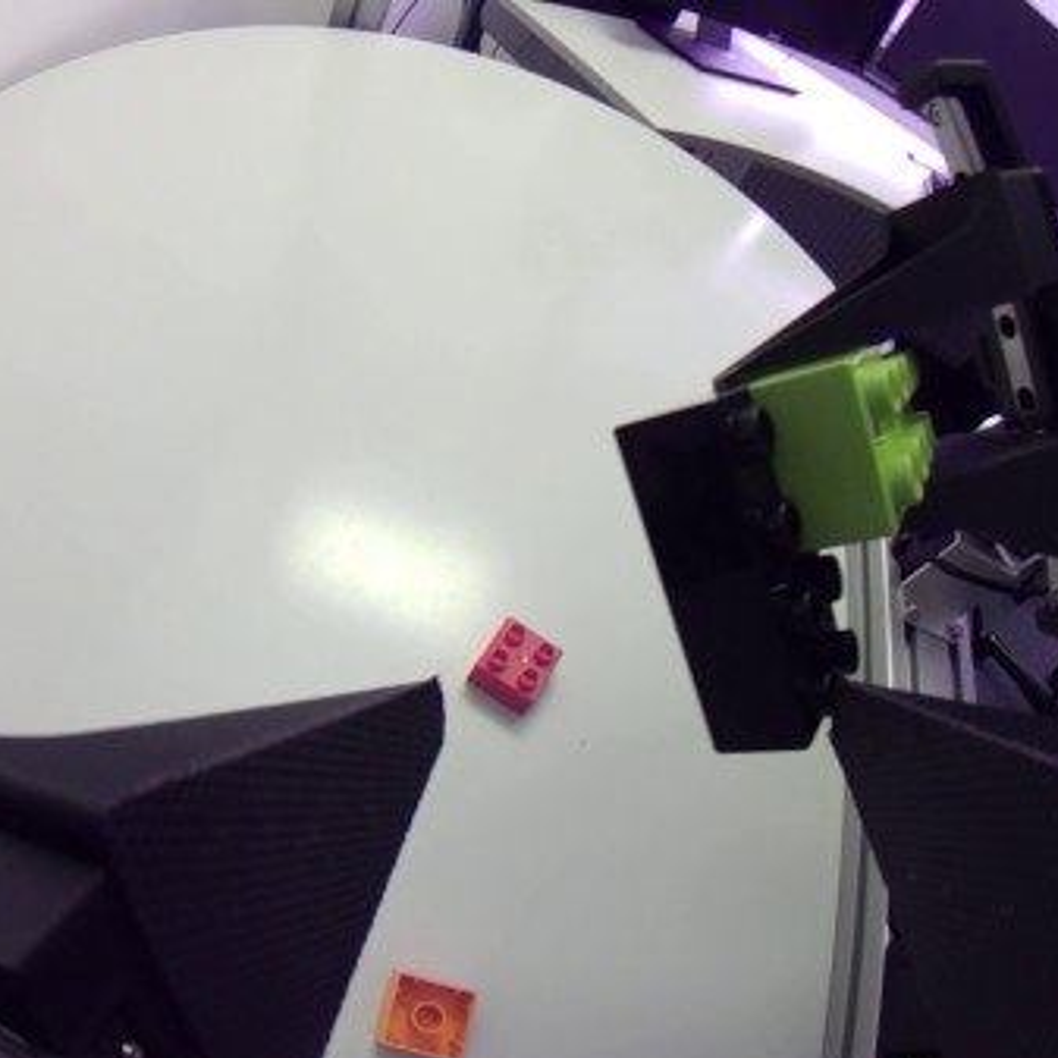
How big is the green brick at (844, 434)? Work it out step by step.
Physical size ~ 3.1 cm
Endpoints: (823, 361), (876, 538)
Apparent size = sqrt((876 - 823)**2 + (538 - 361)**2) = 185 px
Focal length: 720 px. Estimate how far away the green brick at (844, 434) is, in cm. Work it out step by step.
Depth = focal length * physical size / apparent size = 720 * 3.1 / 185 = 12.1 cm
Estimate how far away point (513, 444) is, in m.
0.413
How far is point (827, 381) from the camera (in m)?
0.112
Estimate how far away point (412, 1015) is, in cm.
20.6
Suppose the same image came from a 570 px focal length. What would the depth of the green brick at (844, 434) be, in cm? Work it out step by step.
Depth = focal length * physical size / apparent size = 570 * 3.1 / 185 = 9.6 cm
